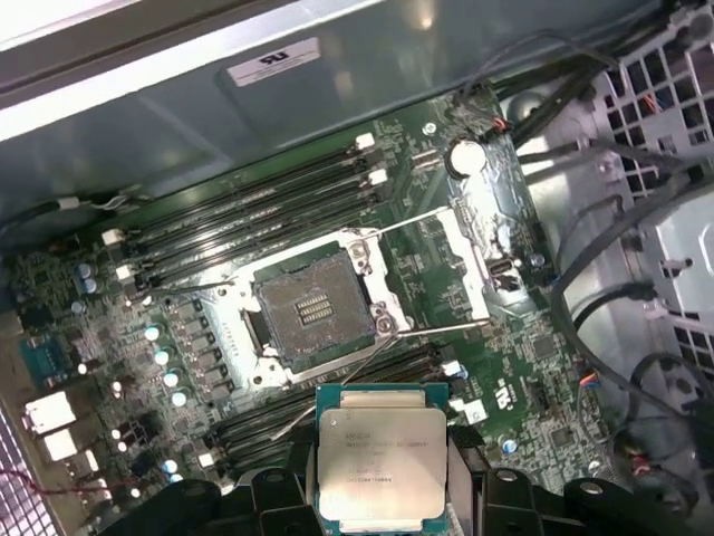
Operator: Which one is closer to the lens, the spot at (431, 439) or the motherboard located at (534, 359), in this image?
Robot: the spot at (431, 439)
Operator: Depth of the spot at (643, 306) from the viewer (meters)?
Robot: 0.285 m
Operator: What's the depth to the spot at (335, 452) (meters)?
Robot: 0.143 m
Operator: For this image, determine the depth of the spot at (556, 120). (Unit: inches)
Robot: 11.0 in
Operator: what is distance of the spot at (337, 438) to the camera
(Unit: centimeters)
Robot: 14.2 cm
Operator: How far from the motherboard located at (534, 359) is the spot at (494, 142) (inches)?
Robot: 5.3 in
